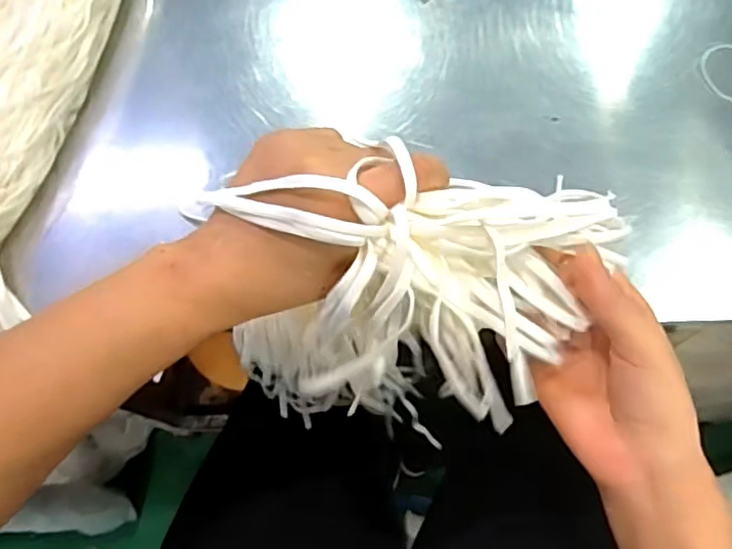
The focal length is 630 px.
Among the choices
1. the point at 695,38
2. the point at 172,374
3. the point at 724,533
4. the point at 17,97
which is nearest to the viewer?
the point at 724,533

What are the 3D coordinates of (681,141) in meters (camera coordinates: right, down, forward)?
(0.257, -0.108, 0.479)

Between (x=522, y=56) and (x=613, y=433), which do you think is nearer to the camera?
(x=613, y=433)

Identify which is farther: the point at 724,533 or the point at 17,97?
the point at 17,97

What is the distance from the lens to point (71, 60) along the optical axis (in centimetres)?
49.9

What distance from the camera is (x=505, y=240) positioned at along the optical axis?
289mm

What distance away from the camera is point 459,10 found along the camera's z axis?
21.03 inches

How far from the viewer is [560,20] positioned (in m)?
0.531

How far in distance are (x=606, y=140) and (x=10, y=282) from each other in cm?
45.9

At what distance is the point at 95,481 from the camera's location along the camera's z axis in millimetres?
1041

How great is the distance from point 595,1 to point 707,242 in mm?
243

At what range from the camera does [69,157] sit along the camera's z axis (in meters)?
0.506

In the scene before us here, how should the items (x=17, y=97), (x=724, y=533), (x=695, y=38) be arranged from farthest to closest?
1. (x=695, y=38)
2. (x=17, y=97)
3. (x=724, y=533)

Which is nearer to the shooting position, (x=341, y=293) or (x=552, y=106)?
(x=341, y=293)

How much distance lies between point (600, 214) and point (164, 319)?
0.216m

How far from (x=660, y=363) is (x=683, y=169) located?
0.252 meters

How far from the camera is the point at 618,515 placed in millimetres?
312

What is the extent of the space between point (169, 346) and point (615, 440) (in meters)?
0.220

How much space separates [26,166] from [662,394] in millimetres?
455

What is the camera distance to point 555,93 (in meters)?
0.498

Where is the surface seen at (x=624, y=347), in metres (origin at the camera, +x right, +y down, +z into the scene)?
(0.125, 0.035, 0.295)

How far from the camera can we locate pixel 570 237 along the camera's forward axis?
298 millimetres

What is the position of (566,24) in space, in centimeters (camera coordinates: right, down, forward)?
(18.1, -22.5, 52.9)
